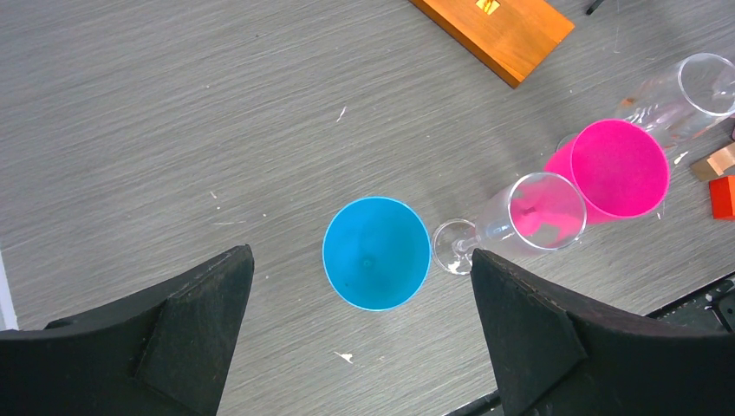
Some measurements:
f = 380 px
depth of the surface at <517, 98> Answer: 49.7 centimetres
What's the range from the camera to the surface at <384, 132>? Answer: 47.8 centimetres
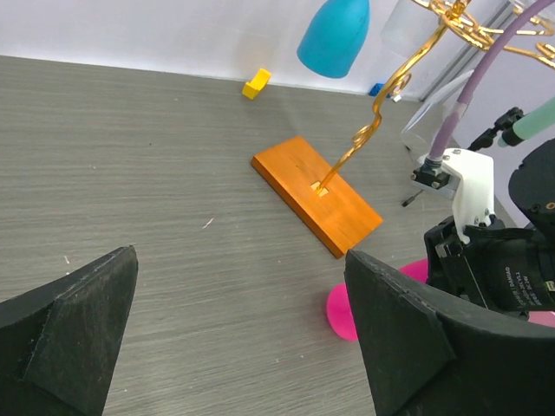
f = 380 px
depth of the surface at <522, 179> Answer: 22.4 centimetres
What's the range from the camera to the surface at <22, 37>? Answer: 55.4 centimetres
